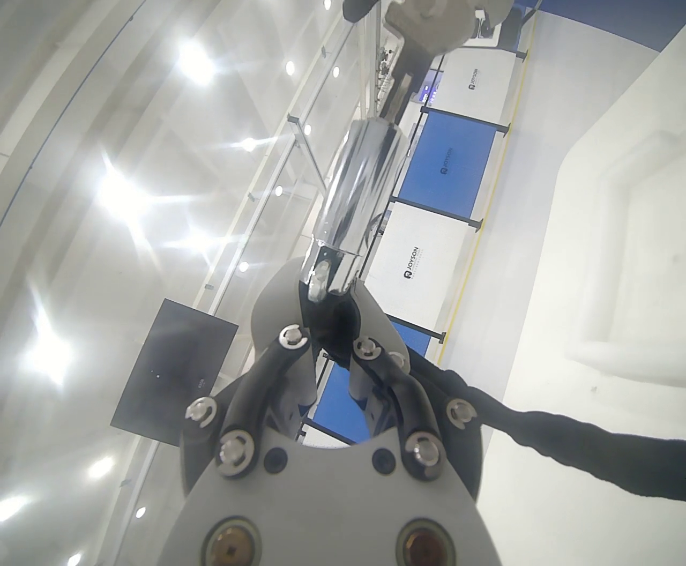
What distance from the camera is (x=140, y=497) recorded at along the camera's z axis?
12.624 feet

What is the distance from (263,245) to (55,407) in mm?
3620

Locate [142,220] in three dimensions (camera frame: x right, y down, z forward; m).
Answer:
(-2.424, -0.805, 3.179)

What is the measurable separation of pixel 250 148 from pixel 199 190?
1.063m

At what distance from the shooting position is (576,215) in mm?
414

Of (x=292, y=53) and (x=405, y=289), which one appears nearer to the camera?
(x=405, y=289)

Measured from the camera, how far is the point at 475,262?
9.482 ft

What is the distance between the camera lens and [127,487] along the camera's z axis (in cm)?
372.3

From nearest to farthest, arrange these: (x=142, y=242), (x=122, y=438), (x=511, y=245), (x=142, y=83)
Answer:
(x=511, y=245), (x=142, y=83), (x=142, y=242), (x=122, y=438)

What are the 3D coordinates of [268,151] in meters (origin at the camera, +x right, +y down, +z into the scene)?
(-1.048, -2.147, 4.136)

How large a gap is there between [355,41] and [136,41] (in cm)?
393.5

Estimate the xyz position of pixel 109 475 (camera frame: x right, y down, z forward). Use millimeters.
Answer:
(-3476, 2989, 3667)

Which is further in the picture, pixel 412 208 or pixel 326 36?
pixel 326 36

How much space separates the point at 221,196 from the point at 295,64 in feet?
8.147

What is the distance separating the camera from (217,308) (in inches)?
161.88

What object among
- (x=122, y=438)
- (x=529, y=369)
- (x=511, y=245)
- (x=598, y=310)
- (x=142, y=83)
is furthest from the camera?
(x=122, y=438)

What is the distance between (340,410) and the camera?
9.663ft

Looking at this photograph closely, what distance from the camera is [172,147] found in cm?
313.3

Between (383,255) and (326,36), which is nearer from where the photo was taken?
(383,255)

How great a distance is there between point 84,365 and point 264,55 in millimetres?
4944

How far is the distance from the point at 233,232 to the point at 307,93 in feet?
8.513

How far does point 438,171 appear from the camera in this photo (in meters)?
3.185

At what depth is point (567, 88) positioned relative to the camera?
1.989 metres
